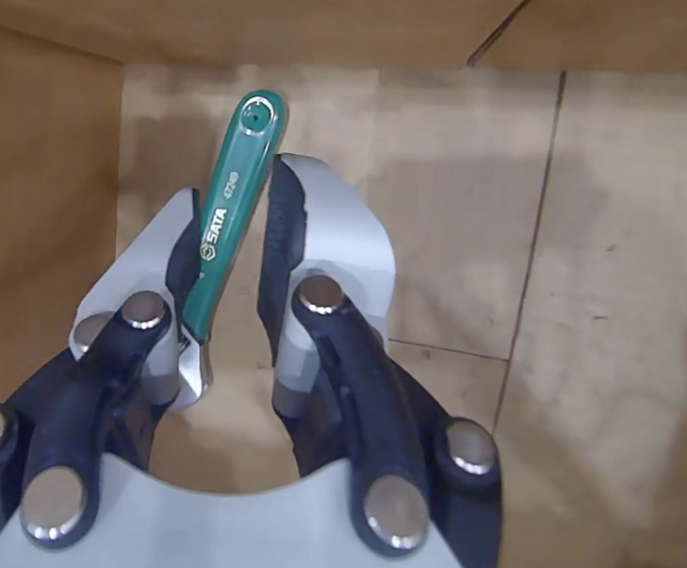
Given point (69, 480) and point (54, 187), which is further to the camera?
point (54, 187)

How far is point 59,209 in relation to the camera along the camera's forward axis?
0.520ft

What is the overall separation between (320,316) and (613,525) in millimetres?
178

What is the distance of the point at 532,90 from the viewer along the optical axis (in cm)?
16.7

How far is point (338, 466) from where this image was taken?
6.9 cm

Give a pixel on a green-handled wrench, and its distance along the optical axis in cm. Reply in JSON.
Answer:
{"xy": [230, 186], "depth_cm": 18.3}

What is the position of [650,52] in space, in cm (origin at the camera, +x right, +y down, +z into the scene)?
(8.8, -6.5, 13.6)

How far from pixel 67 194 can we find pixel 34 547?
146 mm

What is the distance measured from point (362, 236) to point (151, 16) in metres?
0.08

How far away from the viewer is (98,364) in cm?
7.4

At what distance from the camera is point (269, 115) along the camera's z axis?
173 millimetres

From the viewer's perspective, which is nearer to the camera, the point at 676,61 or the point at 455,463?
the point at 455,463

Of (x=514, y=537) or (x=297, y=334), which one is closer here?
(x=297, y=334)

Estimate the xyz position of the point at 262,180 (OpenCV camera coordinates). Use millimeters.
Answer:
(-35, -41, 184)

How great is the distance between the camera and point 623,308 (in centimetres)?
18.4

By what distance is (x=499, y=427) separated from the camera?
20.5 cm

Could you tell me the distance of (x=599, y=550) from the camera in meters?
0.21
